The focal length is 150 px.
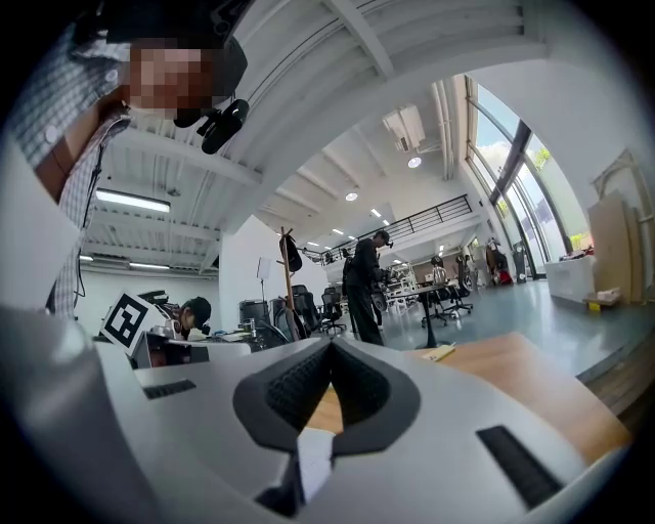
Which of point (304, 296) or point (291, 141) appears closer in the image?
point (291, 141)

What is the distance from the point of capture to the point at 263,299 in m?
3.062

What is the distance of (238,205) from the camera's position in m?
2.275

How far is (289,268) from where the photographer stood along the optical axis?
1164 mm

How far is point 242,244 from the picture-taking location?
325.9 centimetres

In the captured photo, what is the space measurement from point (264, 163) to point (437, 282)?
2.548m

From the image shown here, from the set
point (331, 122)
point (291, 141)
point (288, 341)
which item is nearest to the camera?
point (288, 341)

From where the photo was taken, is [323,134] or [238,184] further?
[238,184]

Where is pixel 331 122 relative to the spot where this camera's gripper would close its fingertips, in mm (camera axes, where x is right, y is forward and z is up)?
(11, 1121, 1466)

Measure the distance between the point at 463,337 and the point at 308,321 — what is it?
233.5 cm

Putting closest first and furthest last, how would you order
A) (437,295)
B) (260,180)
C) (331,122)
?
(331,122), (260,180), (437,295)

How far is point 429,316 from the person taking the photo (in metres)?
1.528

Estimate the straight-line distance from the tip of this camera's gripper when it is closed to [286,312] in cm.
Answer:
91.8

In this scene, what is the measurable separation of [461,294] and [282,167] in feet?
11.451

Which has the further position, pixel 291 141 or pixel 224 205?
pixel 224 205

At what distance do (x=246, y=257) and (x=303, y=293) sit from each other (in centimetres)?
177.7

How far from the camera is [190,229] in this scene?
2.498 metres

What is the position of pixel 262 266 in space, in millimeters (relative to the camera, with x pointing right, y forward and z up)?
(-1291, 2786, -61)

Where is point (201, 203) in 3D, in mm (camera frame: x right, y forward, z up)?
(-2180, 2053, 1016)

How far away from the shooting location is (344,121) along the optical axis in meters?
1.184

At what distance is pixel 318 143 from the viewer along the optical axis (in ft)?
4.569

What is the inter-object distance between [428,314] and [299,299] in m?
1.898

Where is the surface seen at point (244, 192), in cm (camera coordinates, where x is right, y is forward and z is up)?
(-134.2, 209.3, 109.5)

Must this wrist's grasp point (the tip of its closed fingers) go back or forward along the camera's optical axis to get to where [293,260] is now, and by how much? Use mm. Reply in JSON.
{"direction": "forward", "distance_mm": 1115}

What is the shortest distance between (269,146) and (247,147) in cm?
27.5

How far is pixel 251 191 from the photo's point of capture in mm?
2031

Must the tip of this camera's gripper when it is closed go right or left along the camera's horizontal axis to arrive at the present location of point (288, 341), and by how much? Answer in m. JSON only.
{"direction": "left", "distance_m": 0.242}
